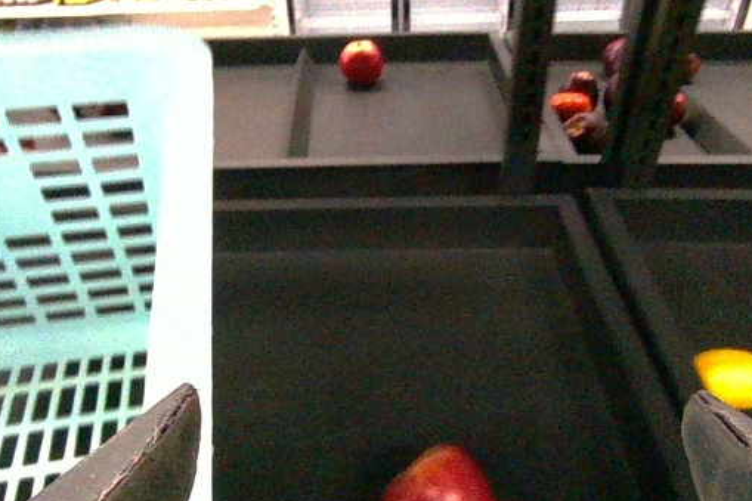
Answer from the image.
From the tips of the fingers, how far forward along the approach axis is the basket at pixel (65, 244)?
Approximately 22.2 cm.
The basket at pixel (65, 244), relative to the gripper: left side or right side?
Confirmed: left.
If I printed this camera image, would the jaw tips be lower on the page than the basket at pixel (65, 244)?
Yes.
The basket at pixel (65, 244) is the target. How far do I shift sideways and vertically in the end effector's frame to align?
Move 19.7 cm to the left and 8.2 cm down.
